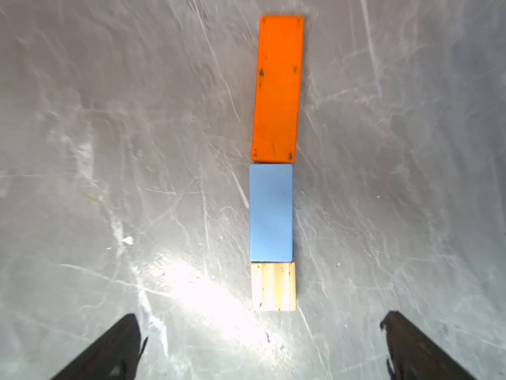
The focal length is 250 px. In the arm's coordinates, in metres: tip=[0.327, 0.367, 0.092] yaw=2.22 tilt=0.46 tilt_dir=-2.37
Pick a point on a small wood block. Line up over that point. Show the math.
Small wood block: pixel (272, 276)
Going straight down, the gripper lands at: (271, 267)
Offset right in the image ~ 0.001 m
Offset up in the image ~ -0.006 m
Image right, in the arm's axes = (cos(yaw), sin(yaw)) = (cos(2.22), sin(2.22)) = (-0.605, 0.797)
Image up, in the arm's axes = (-sin(yaw), cos(yaw)) = (-0.797, -0.605)
Move = offset right * image right + offset up * image up = 0.001 * (-0.605, 0.797) + (-0.006) * (-0.797, -0.605) = (0.004, 0.004) m
Target = tip + move = (0.327, 0.367) + (0.004, 0.004) = (0.331, 0.371) m
Length of the move = sqrt(0.004**2 + 0.004**2) = 0.006 m
Lined up already (within 0.02 m)? 0.006 < 0.02, so yes
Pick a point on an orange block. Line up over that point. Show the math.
Orange block: pixel (282, 29)
Going straight down, the gripper lands at: (271, 267)
Offset right in the image ~ 0.007 m
Offset up in the image ~ 0.144 m
Image right, in the arm's axes = (cos(yaw), sin(yaw)) = (cos(2.22), sin(2.22)) = (-0.605, 0.797)
Image up, in the arm's axes = (-sin(yaw), cos(yaw)) = (-0.797, -0.605)
Move = offset right * image right + offset up * image up = 0.007 * (-0.605, 0.797) + 0.144 * (-0.797, -0.605) = (-0.119, -0.082) m
Target = tip + move = (0.327, 0.367) + (-0.119, -0.082) = (0.208, 0.285) m
Length of the move = sqrt((-0.119)**2 + (-0.082)**2) = 0.145 m
Lined up already (within 0.02 m)? 0.145 >= 0.02, so no
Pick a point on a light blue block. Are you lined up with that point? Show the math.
Light blue block: pixel (269, 176)
Going straight down, the gripper lands at: (271, 267)
Offset right in the image ~ -0.001 m
Offset up in the image ~ 0.056 m
Image right, in the arm's axes = (cos(yaw), sin(yaw)) = (cos(2.22), sin(2.22)) = (-0.605, 0.797)
Image up, in the arm's axes = (-sin(yaw), cos(yaw)) = (-0.797, -0.605)
Move = offset right * image right + offset up * image up = -0.001 * (-0.605, 0.797) + 0.056 * (-0.797, -0.605) = (-0.044, -0.035) m
Target = tip + move = (0.327, 0.367) + (-0.044, -0.035) = (0.283, 0.332) m
Length of the move = sqrt((-0.044)**2 + (-0.035)**2) = 0.056 m
Lined up (within 0.02 m)? 0.056 >= 0.02, so no
